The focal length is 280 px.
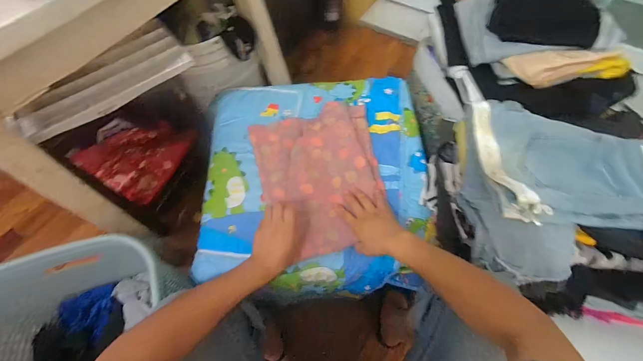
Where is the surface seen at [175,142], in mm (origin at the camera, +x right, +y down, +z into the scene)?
(-452, -118, 878)

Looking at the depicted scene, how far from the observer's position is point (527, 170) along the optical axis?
52.1 centimetres

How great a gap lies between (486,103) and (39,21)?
0.741 metres

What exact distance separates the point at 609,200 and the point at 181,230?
42.65 inches

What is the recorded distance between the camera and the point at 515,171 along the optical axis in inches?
20.63

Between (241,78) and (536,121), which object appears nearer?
(536,121)

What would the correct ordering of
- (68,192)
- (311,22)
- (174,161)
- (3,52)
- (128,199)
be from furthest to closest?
(311,22), (174,161), (128,199), (68,192), (3,52)

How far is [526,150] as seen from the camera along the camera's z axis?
53.0cm

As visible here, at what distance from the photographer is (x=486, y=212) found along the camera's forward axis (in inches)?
19.23

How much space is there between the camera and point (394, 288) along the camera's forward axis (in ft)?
2.549

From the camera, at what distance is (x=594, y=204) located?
1.556 ft

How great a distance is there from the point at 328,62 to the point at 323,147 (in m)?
0.842

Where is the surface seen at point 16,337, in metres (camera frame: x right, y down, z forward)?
(-0.657, 0.339, 0.611)

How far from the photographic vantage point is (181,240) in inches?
38.18

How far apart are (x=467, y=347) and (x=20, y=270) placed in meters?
0.869

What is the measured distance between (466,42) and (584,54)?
0.239 meters

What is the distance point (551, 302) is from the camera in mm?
549

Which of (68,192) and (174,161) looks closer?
(68,192)

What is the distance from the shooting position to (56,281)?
67.4 cm

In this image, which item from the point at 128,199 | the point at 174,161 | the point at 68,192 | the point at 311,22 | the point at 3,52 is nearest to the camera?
the point at 3,52

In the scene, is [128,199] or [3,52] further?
[128,199]

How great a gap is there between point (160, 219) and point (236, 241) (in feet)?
1.467

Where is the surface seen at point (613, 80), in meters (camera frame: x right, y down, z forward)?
(0.673, -0.232, 0.654)
